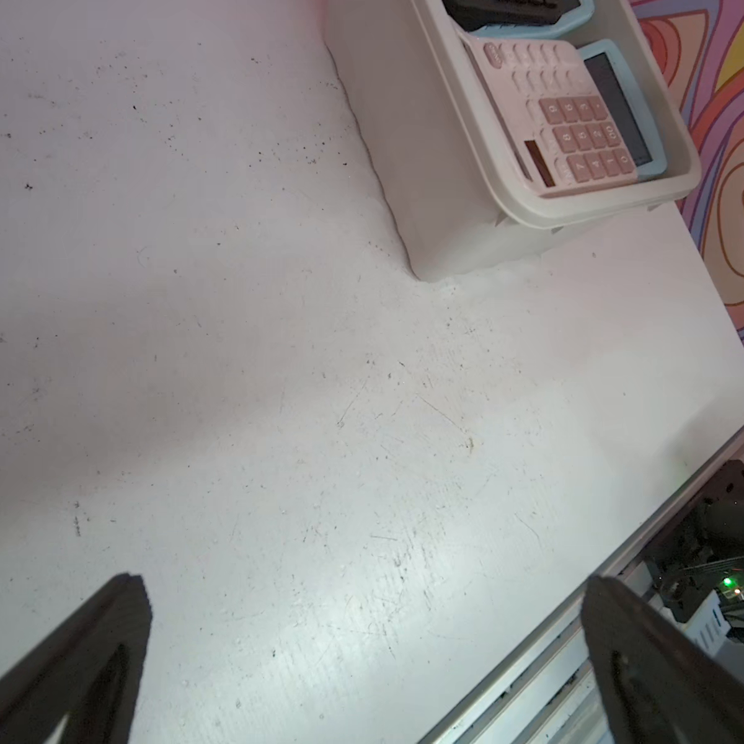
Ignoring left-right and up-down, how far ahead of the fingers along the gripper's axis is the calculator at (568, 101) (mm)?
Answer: 280 mm
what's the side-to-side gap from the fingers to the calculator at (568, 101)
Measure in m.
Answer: right 0.128 m
